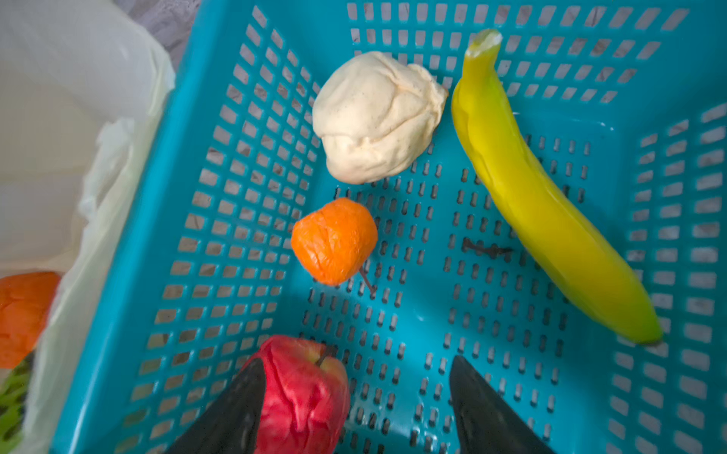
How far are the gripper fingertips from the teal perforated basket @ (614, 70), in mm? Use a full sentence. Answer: Right now, the teal perforated basket @ (614, 70) is 200 millimeters from the gripper tips.
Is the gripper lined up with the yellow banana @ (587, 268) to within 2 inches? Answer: no
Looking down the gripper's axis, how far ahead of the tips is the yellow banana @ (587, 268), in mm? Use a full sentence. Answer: For the fingertips to be even with the yellow banana @ (587, 268), the arm must advance 39 millimeters.
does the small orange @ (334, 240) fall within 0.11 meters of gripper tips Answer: yes
